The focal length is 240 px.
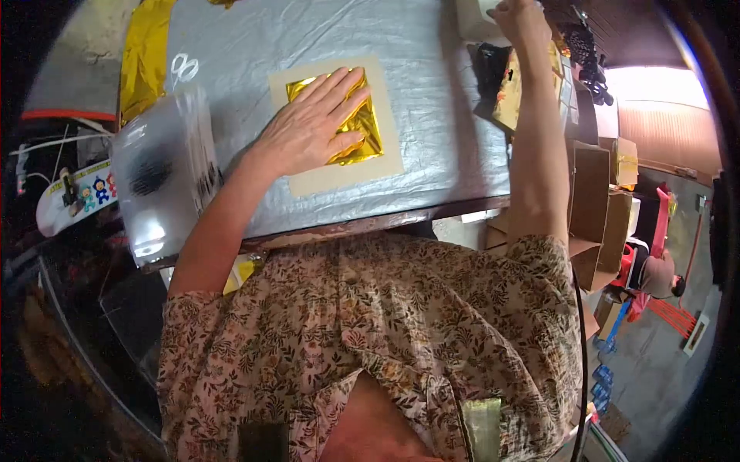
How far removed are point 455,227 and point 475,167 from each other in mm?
851

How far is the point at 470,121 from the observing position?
1.084 ft

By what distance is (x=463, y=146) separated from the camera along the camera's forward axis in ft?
1.116

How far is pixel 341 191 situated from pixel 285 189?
80mm

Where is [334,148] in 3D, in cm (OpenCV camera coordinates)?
(-4.0, -10.7, 29.8)

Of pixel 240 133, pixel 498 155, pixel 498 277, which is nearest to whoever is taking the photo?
pixel 498 277

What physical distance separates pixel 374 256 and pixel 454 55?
0.363m

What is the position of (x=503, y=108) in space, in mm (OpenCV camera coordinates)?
(222, -196, 296)

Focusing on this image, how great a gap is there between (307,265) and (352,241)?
90 mm

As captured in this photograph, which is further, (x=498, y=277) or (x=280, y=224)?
(x=280, y=224)

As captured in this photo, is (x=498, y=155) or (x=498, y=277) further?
(x=498, y=155)

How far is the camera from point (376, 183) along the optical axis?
0.339m

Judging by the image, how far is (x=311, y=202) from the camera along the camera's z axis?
33.0 centimetres

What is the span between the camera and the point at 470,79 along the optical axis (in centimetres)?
31.0

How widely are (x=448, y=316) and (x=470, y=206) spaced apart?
203 mm

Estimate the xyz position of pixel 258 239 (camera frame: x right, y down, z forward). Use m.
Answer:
(-0.154, 0.014, 0.318)

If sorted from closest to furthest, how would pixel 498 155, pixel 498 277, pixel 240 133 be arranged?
pixel 498 277, pixel 240 133, pixel 498 155

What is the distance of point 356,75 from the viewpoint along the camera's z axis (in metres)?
0.288

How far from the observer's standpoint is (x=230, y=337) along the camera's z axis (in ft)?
0.662

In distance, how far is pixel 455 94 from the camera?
0.315m

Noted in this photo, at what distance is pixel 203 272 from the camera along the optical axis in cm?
24.7

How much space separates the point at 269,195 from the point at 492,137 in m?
0.371
